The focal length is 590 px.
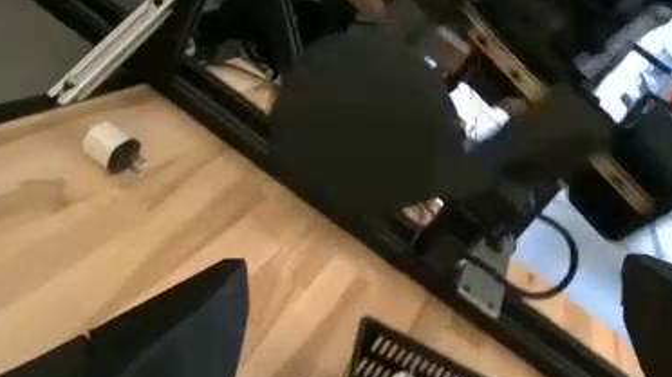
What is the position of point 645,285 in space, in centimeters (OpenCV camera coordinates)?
(5.2, 1.7, 9.5)

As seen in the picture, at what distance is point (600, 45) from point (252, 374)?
0.319 metres

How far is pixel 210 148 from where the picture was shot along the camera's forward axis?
612 mm

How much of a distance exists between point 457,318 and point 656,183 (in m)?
0.410

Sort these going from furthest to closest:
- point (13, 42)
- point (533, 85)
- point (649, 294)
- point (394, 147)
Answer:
point (13, 42), point (533, 85), point (394, 147), point (649, 294)

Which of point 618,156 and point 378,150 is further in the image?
point 618,156

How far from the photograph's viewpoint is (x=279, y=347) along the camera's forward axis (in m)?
0.453

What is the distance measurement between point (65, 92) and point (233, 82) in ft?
0.660

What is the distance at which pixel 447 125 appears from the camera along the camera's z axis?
0.135 m

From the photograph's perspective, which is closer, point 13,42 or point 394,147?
point 394,147

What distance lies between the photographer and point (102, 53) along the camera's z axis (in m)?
0.577

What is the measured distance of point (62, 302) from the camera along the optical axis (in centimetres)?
39.7

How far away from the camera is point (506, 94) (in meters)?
0.247

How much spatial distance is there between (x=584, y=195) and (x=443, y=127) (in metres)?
0.132

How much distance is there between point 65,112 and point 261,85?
25.2cm

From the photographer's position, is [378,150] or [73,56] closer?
[378,150]

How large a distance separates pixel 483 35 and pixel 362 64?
4.70 inches

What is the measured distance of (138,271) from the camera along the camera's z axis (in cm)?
44.6

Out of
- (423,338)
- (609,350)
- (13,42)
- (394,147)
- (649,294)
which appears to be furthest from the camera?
(609,350)

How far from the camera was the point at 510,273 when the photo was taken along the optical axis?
71.7 centimetres

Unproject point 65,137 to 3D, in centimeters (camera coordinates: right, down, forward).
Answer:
(-22.6, -4.3, 51.9)

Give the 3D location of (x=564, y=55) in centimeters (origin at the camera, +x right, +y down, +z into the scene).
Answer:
(9.0, -5.3, 22.5)

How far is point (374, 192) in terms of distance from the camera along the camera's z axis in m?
0.138
